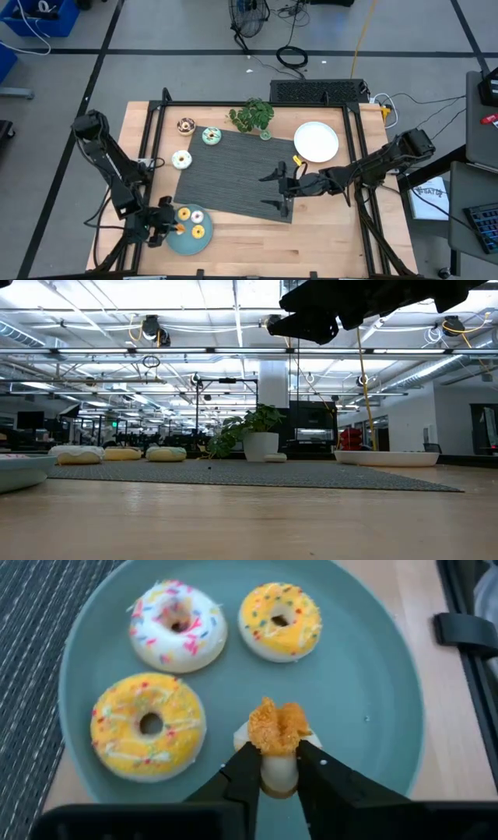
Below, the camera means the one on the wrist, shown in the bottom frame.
Input: what's the side-to-side gap from the fingers to the teal plate near [374, 708]
Give it in millimeters. Use a full sentence.
Output: The off-center distance of the teal plate near [374, 708] from the gripper centerline is 62 mm to the right.
Input: Teleop question: on the wrist feed, do I drive up or down to aim at the white sprinkled donut near [178, 623]? Use a full sentence.
Output: Seen from the hand camera, aiming at the white sprinkled donut near [178, 623] calls for a shift up.
Input: In 3D, how far are the fingertips from the orange-iced donut near [278, 728] in millimeters? Use a full sentence.
Output: The orange-iced donut near [278, 728] is located 10 mm from the end effector's fingertips.
Input: What is the forward (approach-axis) distance from the jaw tips to the white sprinkled donut near [178, 623] in millimeters? Use a full sentence.
Output: To be level with the white sprinkled donut near [178, 623], the gripper must still advance 43 mm.
Input: How far must the arm move sideways so the gripper is aligned with the white sprinkled donut near [178, 623] in millimeters? Use a full sentence.
Output: The lateral offset of the white sprinkled donut near [178, 623] from the gripper fingertips is 49 mm to the left.
